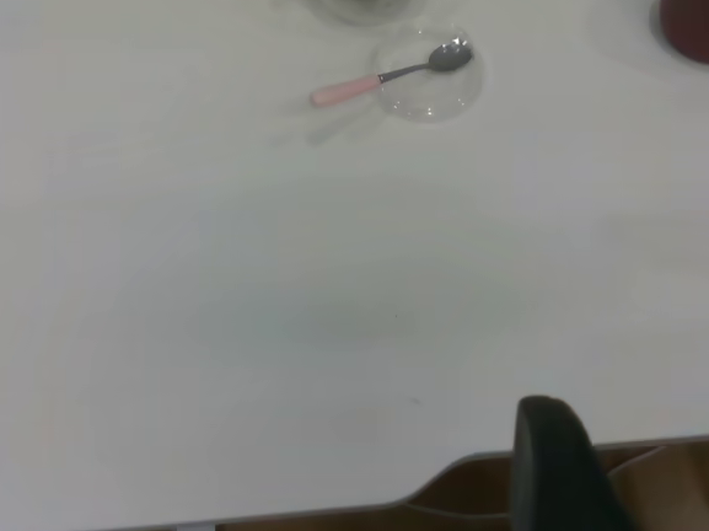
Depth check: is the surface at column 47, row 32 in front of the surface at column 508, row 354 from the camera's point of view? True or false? False.
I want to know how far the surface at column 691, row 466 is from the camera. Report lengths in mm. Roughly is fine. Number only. 1159
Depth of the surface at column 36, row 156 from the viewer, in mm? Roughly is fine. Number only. 546
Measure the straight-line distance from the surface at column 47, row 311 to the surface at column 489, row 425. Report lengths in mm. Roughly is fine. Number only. 289
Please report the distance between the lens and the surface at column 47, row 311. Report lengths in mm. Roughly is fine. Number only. 490
